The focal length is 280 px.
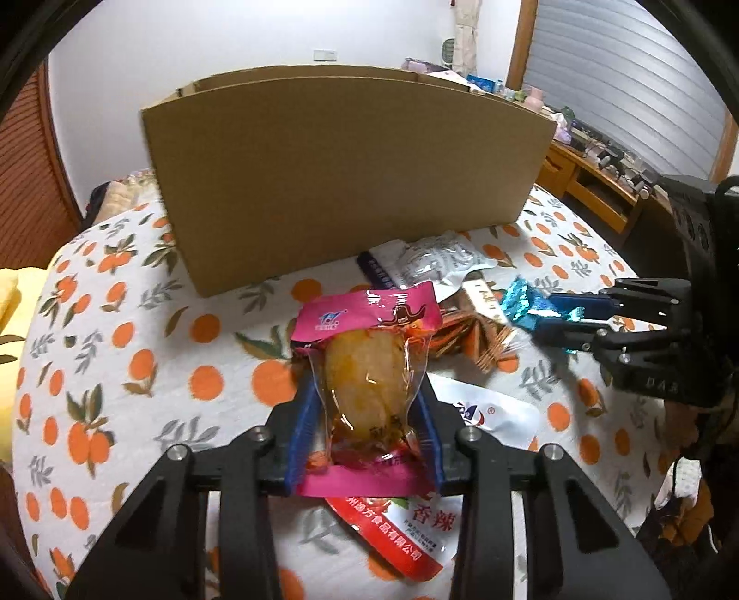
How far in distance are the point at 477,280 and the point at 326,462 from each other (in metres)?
0.143

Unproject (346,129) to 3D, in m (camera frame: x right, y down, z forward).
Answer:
(-0.010, -0.088, 0.122)

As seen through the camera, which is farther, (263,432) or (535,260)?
(535,260)

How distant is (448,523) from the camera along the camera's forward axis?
3.46 inches

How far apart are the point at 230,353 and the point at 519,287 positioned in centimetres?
19.1

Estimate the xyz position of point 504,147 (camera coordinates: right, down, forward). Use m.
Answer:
(0.105, -0.122, 0.175)

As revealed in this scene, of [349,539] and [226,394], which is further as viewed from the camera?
[226,394]

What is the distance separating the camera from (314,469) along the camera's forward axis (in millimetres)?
94

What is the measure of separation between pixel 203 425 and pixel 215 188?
11.5 cm

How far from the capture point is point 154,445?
100 mm

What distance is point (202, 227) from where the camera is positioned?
12.7cm

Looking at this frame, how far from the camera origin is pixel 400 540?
0.082 meters

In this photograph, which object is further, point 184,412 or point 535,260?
point 535,260

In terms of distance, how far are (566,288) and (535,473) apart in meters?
0.211

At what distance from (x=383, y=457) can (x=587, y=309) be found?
0.582 ft

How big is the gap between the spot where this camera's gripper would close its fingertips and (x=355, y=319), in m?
0.031

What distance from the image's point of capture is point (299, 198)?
143 millimetres

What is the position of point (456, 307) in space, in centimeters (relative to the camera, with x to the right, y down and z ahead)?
(5.6, 0.1, 17.4)

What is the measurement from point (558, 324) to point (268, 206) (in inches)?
7.27

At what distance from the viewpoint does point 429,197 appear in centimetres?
18.8

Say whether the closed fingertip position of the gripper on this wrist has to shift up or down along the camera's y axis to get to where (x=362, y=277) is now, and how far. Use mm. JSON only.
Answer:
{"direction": "up", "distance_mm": 54}

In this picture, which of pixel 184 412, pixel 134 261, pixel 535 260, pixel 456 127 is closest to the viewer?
pixel 184 412

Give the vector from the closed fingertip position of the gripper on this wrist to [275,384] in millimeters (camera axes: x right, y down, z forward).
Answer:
(-46, 4, 4)

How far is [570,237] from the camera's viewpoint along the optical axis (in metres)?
0.278

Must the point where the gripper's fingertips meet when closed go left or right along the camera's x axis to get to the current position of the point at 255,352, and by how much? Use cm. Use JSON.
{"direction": "left", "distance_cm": 6.0}

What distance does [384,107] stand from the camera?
11.9 centimetres

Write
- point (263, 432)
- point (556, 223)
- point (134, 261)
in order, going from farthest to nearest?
1. point (556, 223)
2. point (134, 261)
3. point (263, 432)
